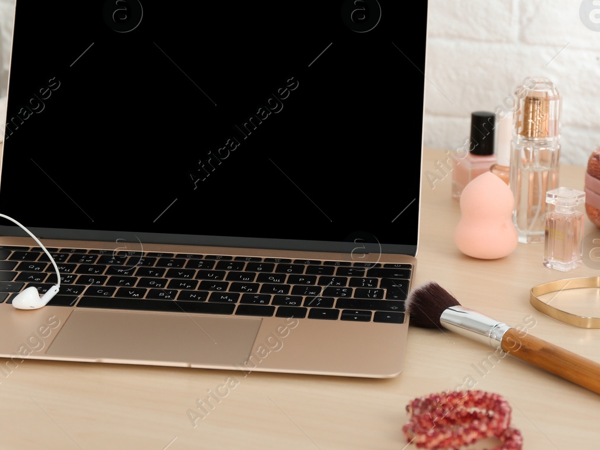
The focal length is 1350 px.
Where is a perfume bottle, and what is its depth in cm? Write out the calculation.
Position in the image: (532, 155)
Opposite edges: (529, 243), (538, 77)
Apparent size = √((538 - 529)² + (243 - 77)²) = 166 px
True size ≈ 11.1 cm
Distance from the camera = focal length × true size / apparent size = 1350 × 11.1 / 166 = 90.3 cm
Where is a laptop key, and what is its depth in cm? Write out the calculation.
Position in the image: (154, 305)
Opposite edges: (80, 301), (232, 309)
Apparent size = √((232 - 80)² + (309 - 301)²) = 152 px
True size ≈ 8.8 cm
Distance from the camera = focal length × true size / apparent size = 1350 × 8.8 / 152 = 78.2 cm
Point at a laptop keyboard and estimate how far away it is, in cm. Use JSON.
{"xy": [196, 283], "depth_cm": 80.3}
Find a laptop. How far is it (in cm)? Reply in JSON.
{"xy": [206, 171], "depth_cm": 88.4}
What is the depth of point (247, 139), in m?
0.89
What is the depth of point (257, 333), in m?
0.74
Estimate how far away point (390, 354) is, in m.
0.72
